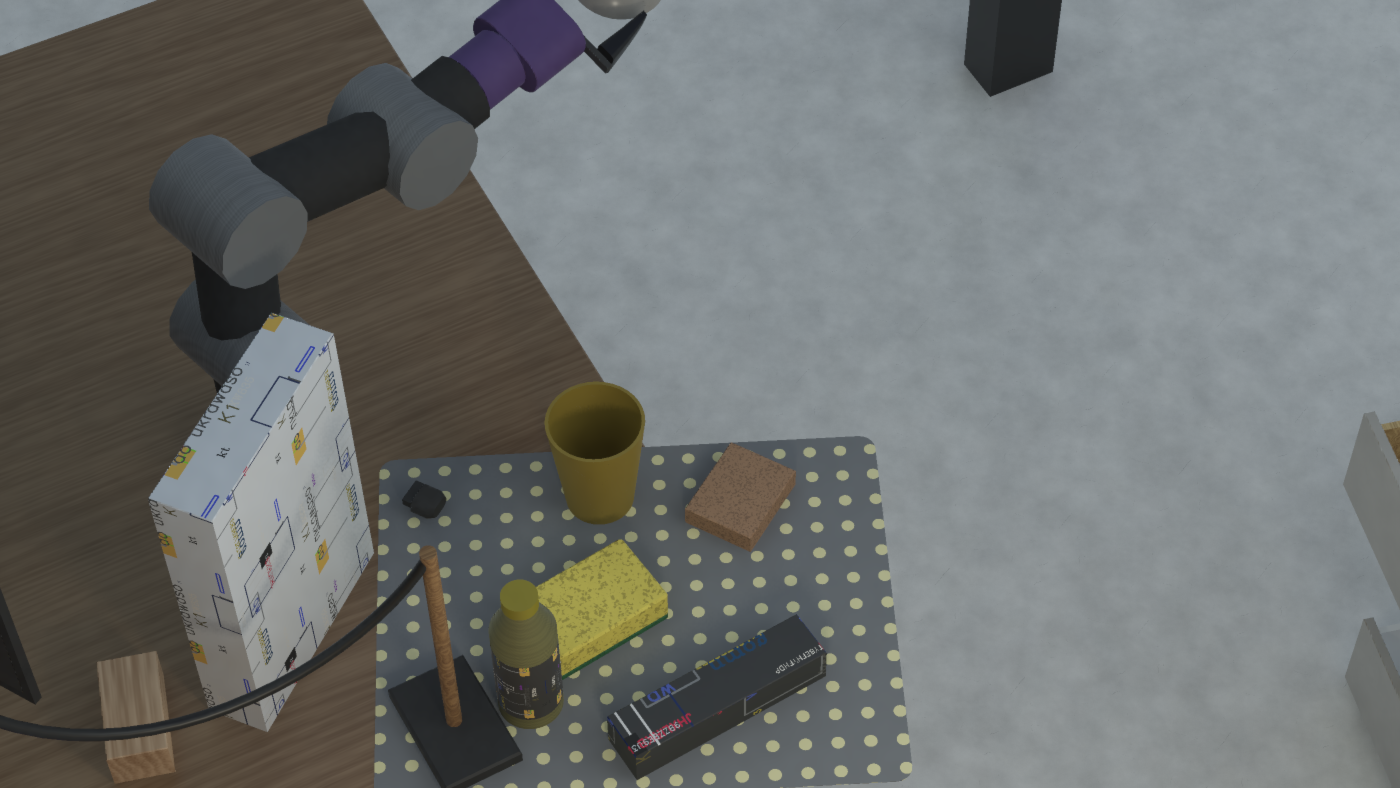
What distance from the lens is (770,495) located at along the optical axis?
2.41 m

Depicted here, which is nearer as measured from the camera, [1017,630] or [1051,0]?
[1017,630]

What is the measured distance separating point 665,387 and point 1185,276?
0.71 meters

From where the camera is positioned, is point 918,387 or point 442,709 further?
point 918,387

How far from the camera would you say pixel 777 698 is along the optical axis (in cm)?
230.2

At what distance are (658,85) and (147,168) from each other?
1378 millimetres

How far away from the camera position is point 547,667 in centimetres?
223.5

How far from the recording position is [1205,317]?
3688mm

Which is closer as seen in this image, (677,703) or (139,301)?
(677,703)

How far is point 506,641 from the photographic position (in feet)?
7.24

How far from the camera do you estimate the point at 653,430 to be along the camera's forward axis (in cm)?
358.6

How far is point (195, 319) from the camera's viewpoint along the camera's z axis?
2321 mm

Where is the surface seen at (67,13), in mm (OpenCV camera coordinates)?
(-915, -551, 4054)

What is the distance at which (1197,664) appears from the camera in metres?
3.36

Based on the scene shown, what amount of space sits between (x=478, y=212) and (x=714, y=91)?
53.22 inches

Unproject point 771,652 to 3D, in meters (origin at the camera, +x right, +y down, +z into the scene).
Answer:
(0.059, 0.212, 2.294)

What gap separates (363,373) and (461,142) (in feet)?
0.97
